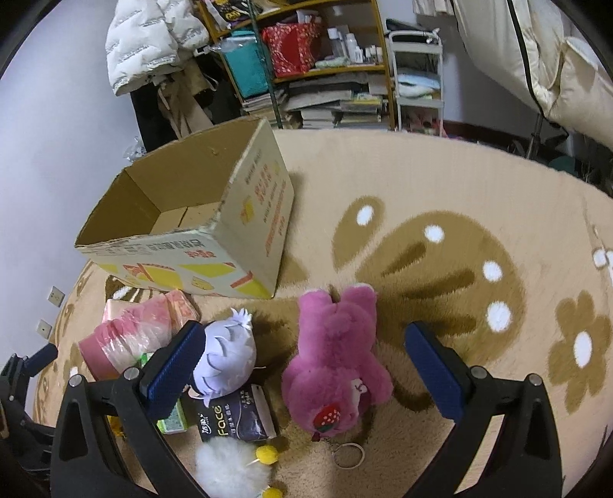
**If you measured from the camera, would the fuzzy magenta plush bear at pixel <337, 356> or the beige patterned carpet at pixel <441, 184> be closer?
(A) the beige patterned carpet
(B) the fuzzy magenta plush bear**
B

